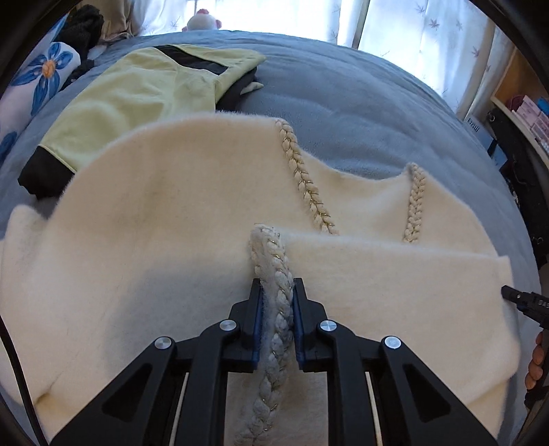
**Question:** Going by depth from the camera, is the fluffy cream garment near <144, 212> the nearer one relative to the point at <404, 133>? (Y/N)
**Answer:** Y.

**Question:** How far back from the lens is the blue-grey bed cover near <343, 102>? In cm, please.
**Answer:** About 27.3 centimetres.

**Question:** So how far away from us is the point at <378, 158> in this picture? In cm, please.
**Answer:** About 21.7 centimetres.

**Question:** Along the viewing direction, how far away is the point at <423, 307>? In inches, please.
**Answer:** About 5.0 inches.

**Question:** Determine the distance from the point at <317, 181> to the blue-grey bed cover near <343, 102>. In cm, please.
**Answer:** About 20.8 centimetres.

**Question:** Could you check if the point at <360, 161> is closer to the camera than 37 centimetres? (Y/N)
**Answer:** Y.

